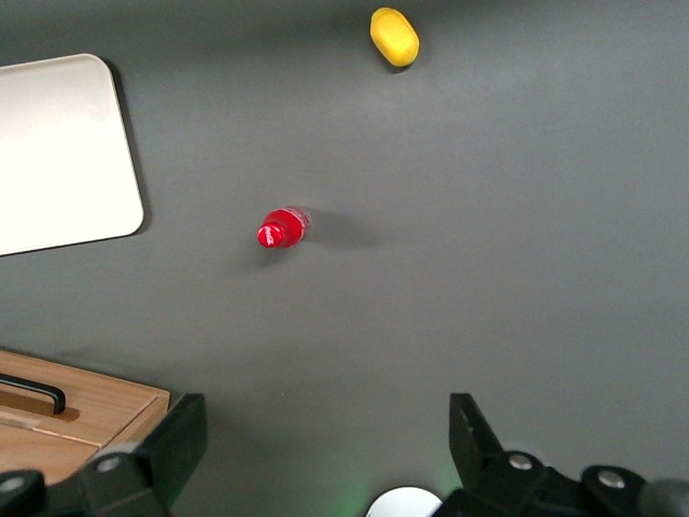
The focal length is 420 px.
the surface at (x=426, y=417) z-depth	70.8 centimeters.
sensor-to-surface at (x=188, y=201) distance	64.9 centimeters.
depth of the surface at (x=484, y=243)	66.0 centimeters.
